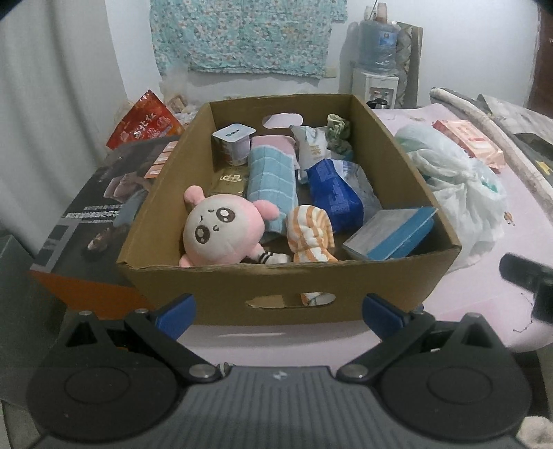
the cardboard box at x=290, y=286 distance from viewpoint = 0.197 m
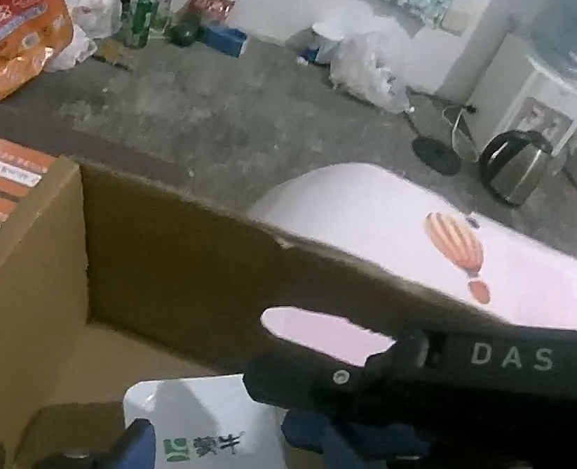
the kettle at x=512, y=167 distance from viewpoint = 1.387 m
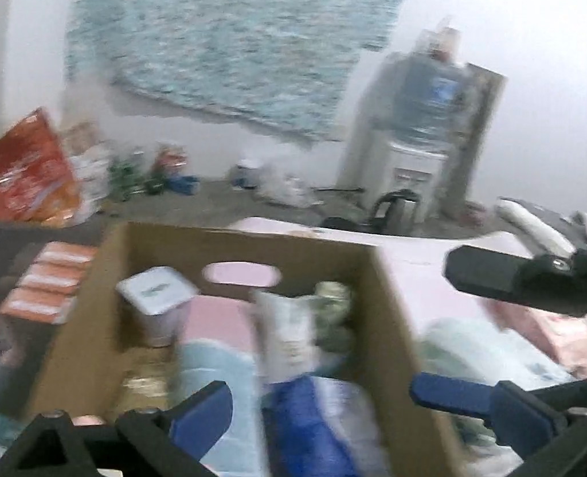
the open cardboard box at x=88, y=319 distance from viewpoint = 0.323 m
